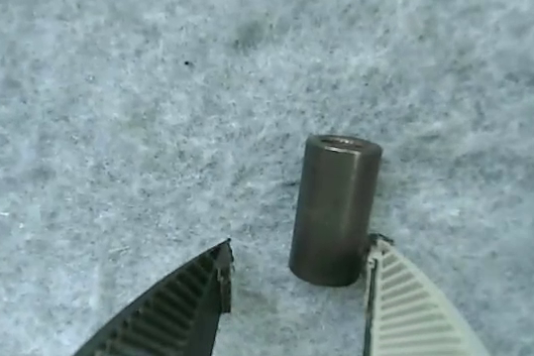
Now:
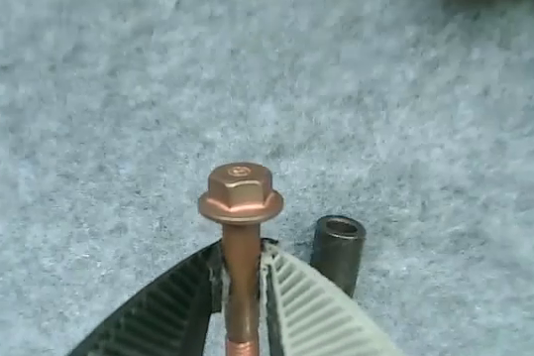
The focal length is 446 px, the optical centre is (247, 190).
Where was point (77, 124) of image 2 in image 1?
out of view
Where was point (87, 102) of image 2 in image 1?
out of view
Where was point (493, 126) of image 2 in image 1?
out of view
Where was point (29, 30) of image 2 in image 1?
out of view
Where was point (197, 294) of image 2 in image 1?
on the gripper
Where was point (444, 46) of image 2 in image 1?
out of view
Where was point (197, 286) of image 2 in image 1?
on the gripper
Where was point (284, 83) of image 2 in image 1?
out of view
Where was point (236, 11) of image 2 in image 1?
out of view
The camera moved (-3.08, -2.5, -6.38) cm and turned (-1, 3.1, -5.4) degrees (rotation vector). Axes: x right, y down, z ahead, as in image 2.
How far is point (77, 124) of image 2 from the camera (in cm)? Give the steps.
Same point in image 1: out of view, so can't triangulate
Depth by eye ≈ 16.1 cm
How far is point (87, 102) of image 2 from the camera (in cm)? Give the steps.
Same point in image 1: out of view, so can't triangulate
Depth by eye ≈ 15.8 cm
